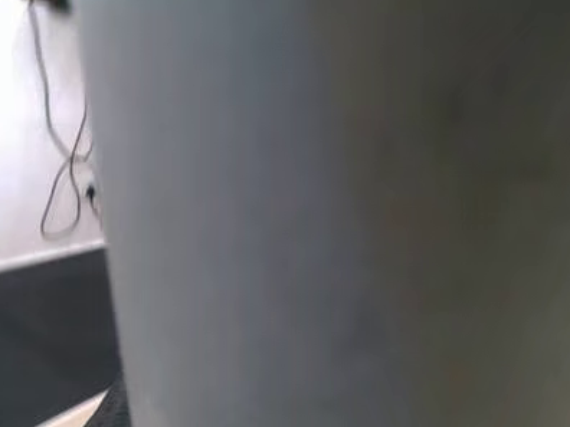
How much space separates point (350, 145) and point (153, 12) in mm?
19

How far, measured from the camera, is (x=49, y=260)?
51.0cm

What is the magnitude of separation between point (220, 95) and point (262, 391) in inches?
1.04

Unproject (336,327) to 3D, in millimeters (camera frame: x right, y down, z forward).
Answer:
(4, 10, 49)

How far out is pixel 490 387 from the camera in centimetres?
5.0

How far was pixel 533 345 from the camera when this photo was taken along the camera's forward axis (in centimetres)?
4.9

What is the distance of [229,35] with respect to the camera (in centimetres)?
4.5

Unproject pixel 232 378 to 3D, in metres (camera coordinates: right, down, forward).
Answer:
(-0.005, 0.015, 0.053)

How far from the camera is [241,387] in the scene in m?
0.05

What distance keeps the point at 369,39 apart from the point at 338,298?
0.066 ft

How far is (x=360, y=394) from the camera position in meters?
0.05

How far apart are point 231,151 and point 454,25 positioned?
0.062 ft

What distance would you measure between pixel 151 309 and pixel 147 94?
21mm

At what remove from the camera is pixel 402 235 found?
0.05 meters

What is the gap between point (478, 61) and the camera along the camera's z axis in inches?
1.67

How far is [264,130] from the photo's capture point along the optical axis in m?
0.05

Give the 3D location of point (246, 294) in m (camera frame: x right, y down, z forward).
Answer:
(-0.003, 0.007, 0.050)
